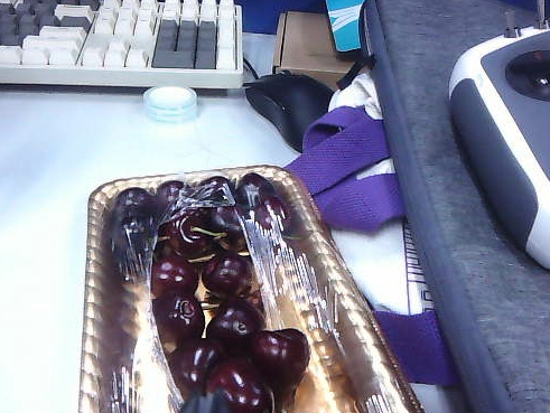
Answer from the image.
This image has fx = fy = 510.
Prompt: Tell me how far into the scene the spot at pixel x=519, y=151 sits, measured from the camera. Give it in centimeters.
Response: I'd estimate 24.0 cm.

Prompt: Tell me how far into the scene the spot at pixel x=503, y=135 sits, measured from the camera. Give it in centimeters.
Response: I'd estimate 24.8 cm.

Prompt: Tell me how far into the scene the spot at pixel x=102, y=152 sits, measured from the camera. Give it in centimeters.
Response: I'd estimate 39.4 cm.

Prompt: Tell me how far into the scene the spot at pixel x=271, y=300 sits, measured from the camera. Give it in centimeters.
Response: I'd estimate 26.9 cm.

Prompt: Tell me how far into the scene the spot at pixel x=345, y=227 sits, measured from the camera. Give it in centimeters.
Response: I'd estimate 29.6 cm.

